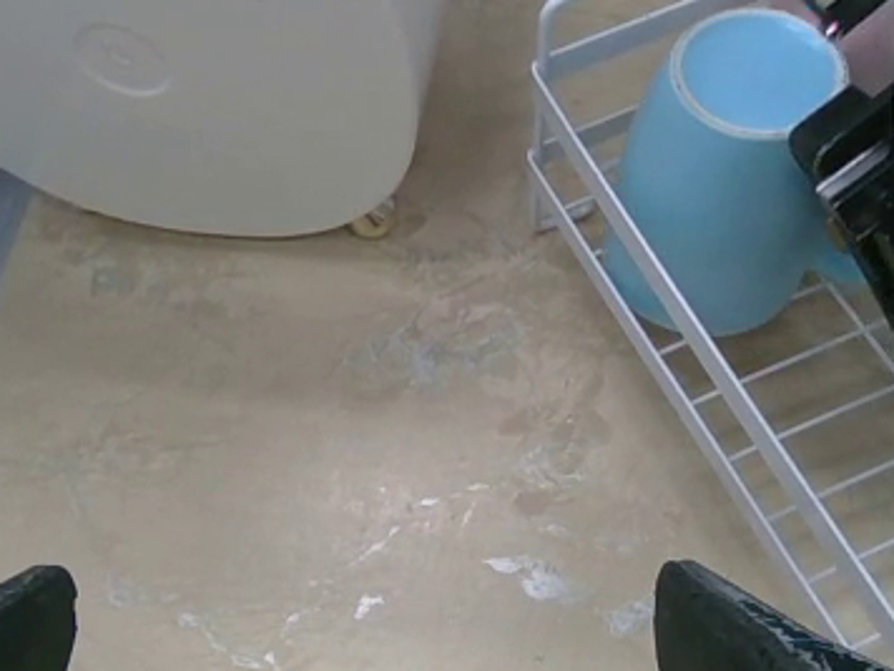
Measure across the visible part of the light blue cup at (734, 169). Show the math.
Real size ≈ 12.1 cm
Edges: (725, 14), (745, 331)
Size in pixels = √((745 − 725)² + (331 − 14)²) = 318 px
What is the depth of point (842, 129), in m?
0.255
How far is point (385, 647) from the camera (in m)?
0.400
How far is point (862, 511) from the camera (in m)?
0.405
